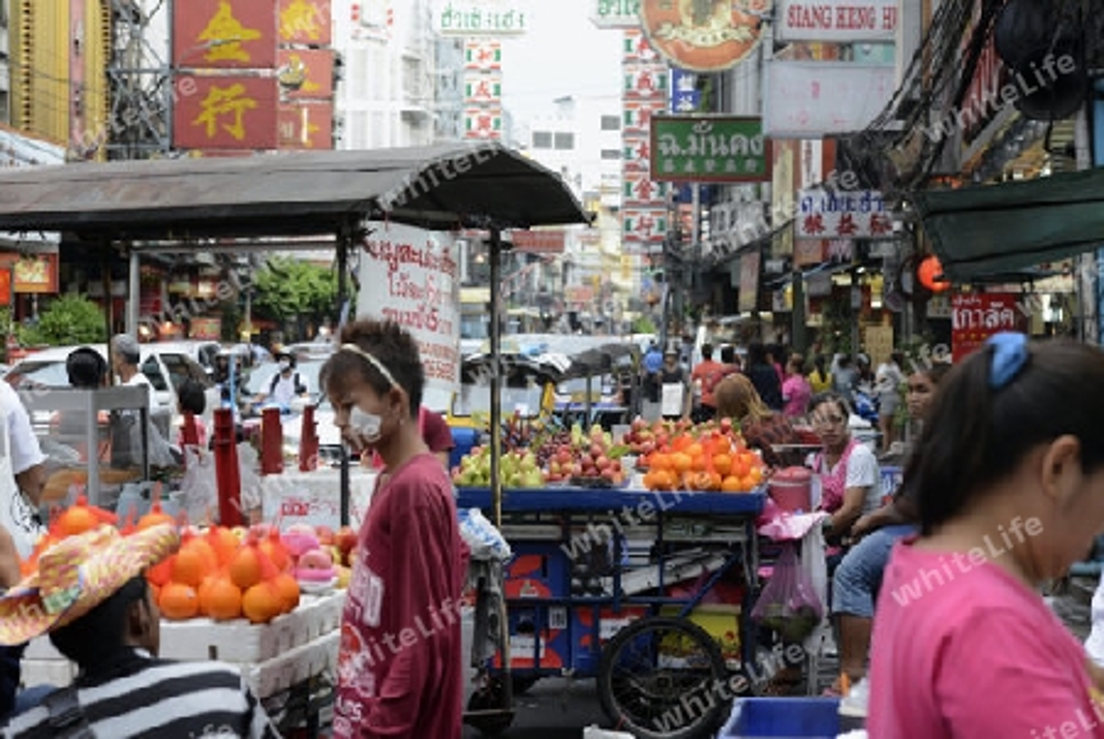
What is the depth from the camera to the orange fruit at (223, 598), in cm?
523.0
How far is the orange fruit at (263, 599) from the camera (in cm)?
525.0
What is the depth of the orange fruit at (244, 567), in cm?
529.3
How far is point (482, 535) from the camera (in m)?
7.43
